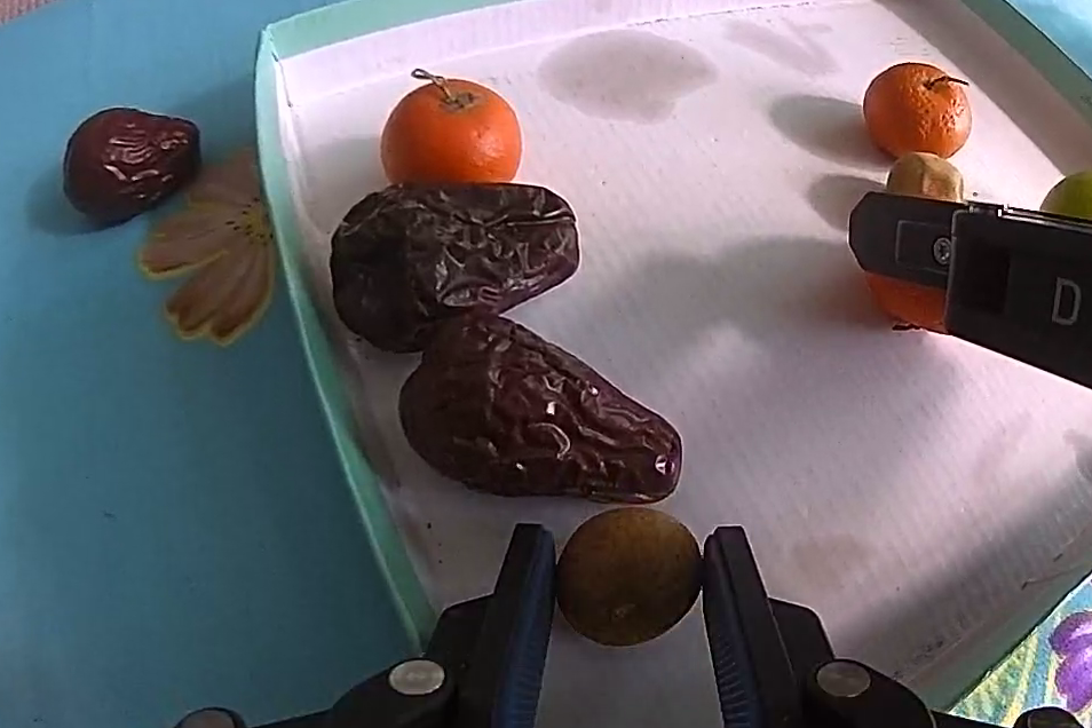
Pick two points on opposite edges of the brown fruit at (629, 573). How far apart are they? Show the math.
Actual size ≈ 2.5 cm
Edge pixels: (629, 506), (629, 647)
Size in the image = 647 − 506 = 141 px
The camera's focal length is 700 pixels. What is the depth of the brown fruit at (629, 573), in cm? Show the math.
Depth = focal length × actual size / size in the image = 700 × 2.5 / 141 = 12.4 cm
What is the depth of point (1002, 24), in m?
0.254
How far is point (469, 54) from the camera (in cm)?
21.4
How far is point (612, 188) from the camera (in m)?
0.191
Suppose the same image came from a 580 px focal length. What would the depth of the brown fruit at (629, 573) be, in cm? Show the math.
Depth = focal length × actual size / size in the image = 580 × 2.5 / 141 = 10.3 cm
